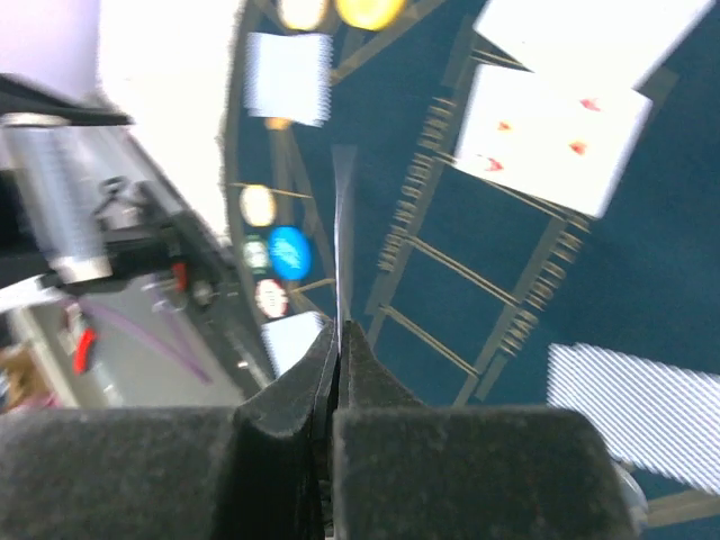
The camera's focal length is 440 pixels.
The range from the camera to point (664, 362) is 9.2 inches.
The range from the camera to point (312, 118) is 14.3 inches.
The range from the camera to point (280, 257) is 16.5 inches.
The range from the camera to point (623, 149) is 8.8 inches.
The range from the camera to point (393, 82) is 12.0 inches.
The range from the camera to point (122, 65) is 22.3 inches.
